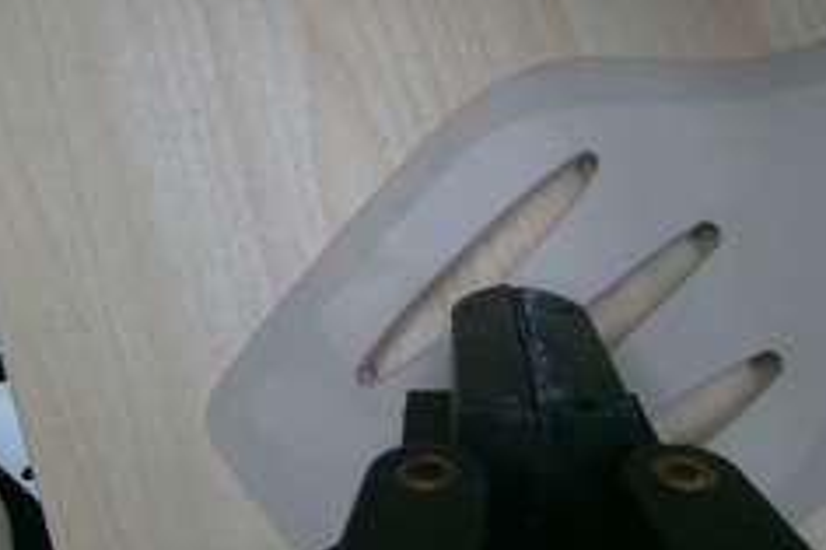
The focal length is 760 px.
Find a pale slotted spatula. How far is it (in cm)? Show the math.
Pixel: (684, 162)
Edge pixels: (664, 62), (821, 505)
Span in pixels = sqrt((821 - 664)^2 + (505 - 62)^2) = 470 px
True span ≈ 7.0 cm
Distance = focal length * true span / span in pixels = 760 * 7.0 / 470 = 11.3 cm
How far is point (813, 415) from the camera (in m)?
0.111
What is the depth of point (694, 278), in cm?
11.4
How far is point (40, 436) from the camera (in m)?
0.125
